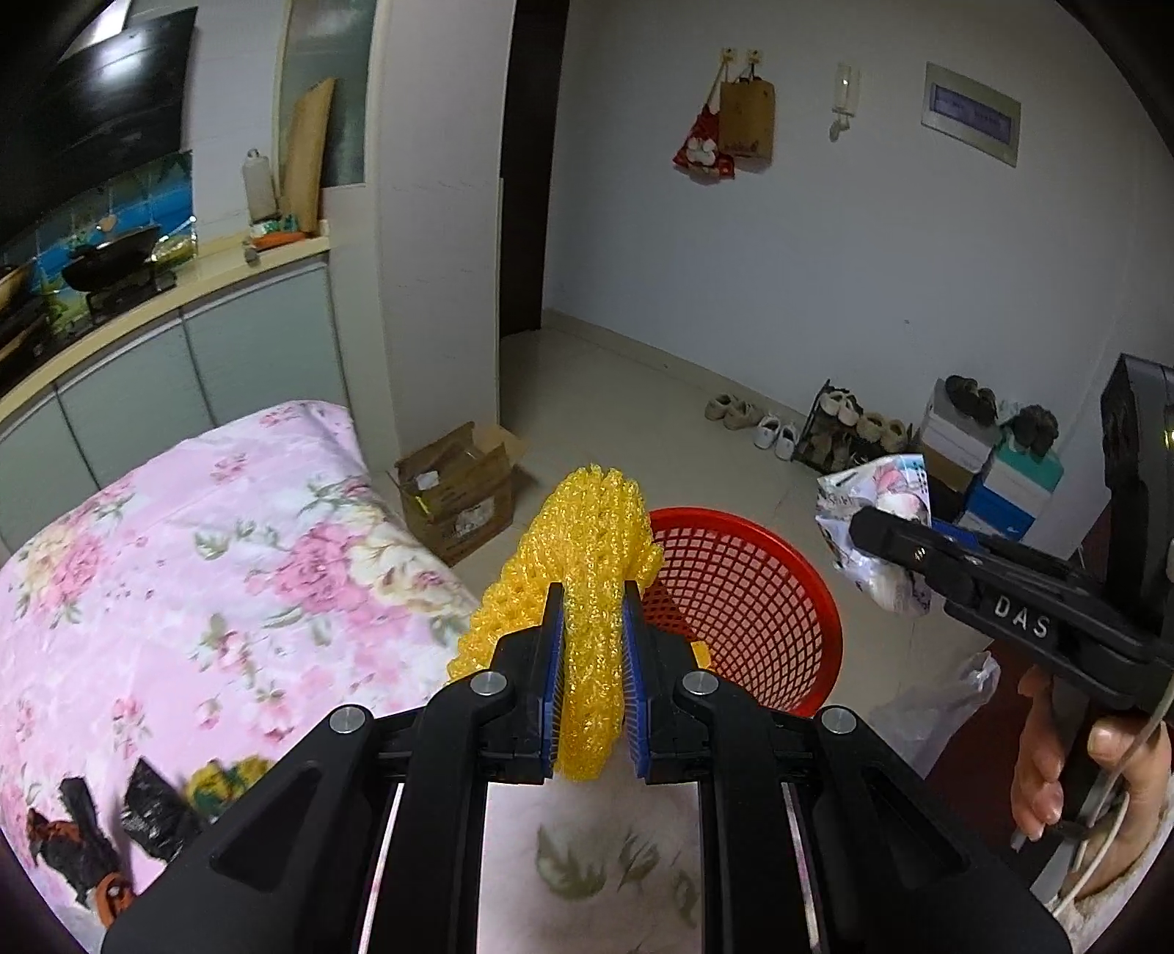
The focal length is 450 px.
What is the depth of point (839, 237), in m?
1.312
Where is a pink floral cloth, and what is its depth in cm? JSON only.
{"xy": [234, 591], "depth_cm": 24.2}
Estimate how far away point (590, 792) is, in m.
0.192
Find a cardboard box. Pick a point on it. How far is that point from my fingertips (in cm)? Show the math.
Where the fingertips would meet: pixel (585, 605), depth ≈ 13.1 cm
Cardboard box: pixel (458, 481), depth ≈ 103.3 cm
Ahead = object depth − fingertip depth = 103.3 − 13.1 = 90.2 cm
Right of the fingertips ≈ -29.8 cm
Down from the fingertips ≈ -4.9 cm
Distance = √(ahead² + right² + down²) = √(90.2² + (-29.8)² + (-4.9)²) = 95.1 cm
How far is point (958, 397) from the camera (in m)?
1.135
